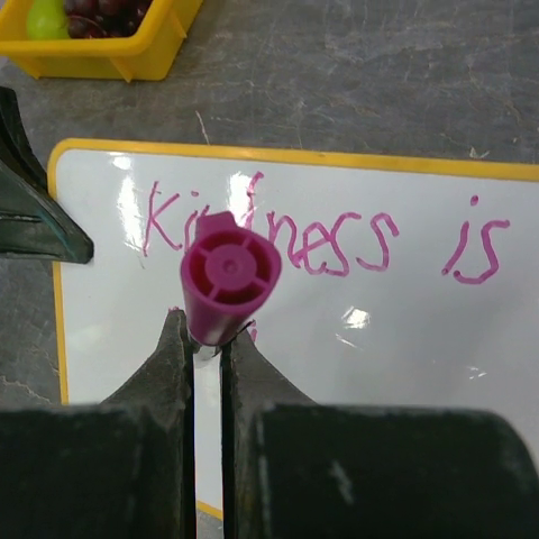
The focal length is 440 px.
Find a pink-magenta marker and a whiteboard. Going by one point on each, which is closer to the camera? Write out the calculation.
Pink-magenta marker: at (231, 264), depth ~ 6.3 cm
Whiteboard: at (426, 291), depth ~ 17.3 cm
Compare the depths: 6.3 < 17.3
Answer: pink-magenta marker
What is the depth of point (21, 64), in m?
0.517
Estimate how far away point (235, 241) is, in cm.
6.3
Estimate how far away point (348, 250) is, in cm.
18.5
